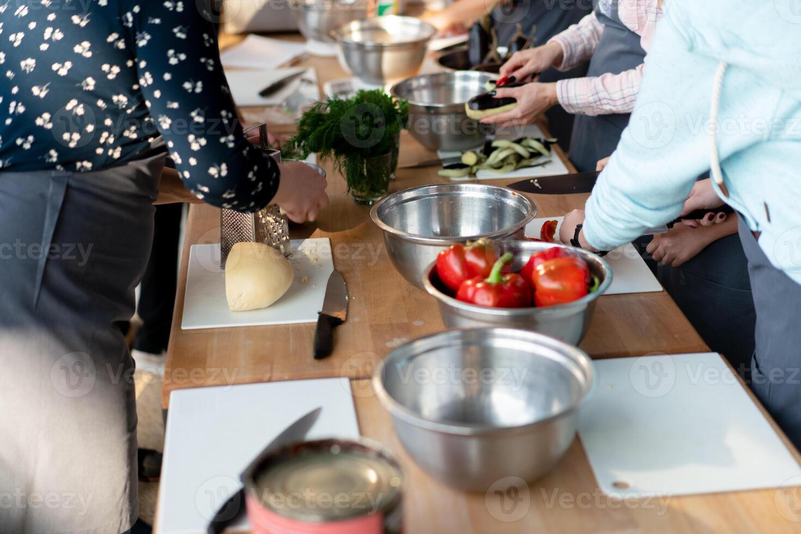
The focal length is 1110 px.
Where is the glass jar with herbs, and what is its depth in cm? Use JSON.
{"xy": [356, 139], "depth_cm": 181.6}
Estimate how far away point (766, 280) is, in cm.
144.0
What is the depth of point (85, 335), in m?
1.463
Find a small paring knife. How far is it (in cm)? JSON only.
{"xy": [331, 315], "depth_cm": 149.9}
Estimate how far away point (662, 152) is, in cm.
131.1
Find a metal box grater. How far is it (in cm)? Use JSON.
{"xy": [258, 220], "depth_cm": 160.1}
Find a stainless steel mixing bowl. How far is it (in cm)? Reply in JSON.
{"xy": [485, 402], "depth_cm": 126.3}
